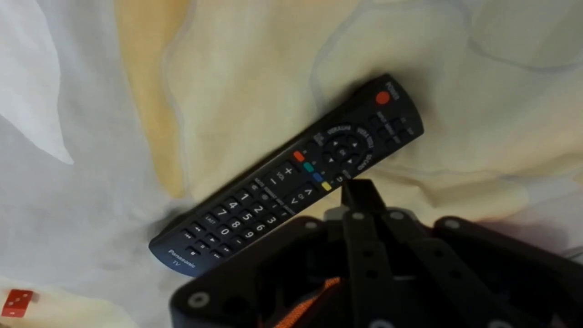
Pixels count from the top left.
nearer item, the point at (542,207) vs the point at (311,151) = the point at (311,151)
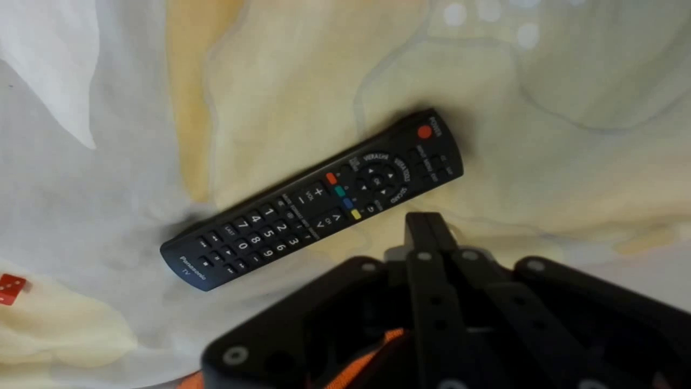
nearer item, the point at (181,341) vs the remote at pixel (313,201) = the remote at pixel (313,201)
